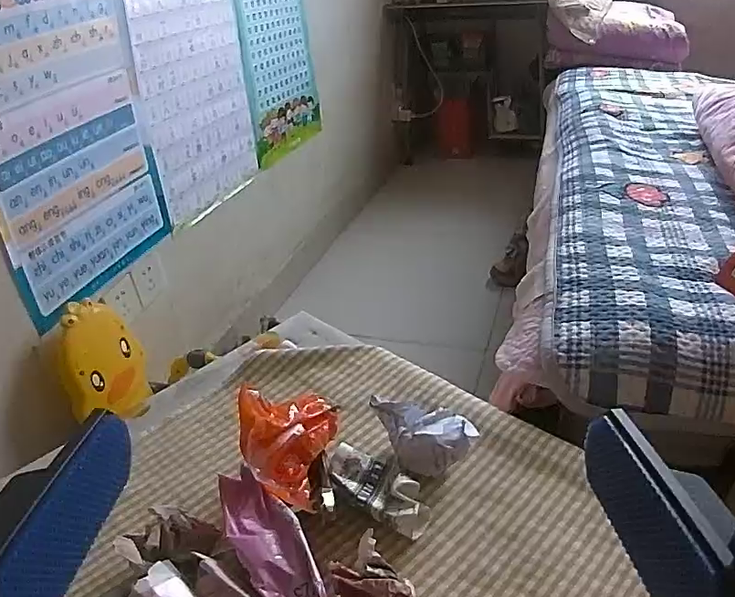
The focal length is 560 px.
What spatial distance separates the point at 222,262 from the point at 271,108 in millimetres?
455

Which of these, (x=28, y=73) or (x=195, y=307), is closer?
(x=28, y=73)

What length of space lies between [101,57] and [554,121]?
1169 mm

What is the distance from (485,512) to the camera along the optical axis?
0.423 meters

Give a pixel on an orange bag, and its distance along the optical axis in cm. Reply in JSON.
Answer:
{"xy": [282, 449], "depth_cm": 40.9}

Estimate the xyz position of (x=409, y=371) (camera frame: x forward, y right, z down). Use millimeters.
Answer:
(580, 44, 77)

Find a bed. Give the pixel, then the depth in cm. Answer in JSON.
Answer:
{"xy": [650, 239], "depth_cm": 68.7}

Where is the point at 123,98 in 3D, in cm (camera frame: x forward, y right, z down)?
(93.3, -45.8, -37.0)

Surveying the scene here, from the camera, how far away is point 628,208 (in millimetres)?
770

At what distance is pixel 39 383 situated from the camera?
81.9cm

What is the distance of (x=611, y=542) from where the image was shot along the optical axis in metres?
0.375

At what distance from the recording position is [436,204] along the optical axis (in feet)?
6.921

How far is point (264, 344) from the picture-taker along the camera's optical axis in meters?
0.655

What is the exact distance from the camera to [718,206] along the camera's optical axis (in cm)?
76.3

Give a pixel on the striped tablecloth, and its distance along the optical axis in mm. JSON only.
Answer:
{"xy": [524, 568], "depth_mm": 371}

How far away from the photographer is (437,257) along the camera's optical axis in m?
1.751

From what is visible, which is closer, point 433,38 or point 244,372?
point 244,372

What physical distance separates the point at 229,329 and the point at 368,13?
140.7cm

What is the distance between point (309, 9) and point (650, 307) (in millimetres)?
1441

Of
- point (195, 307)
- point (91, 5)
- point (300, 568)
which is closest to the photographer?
point (300, 568)
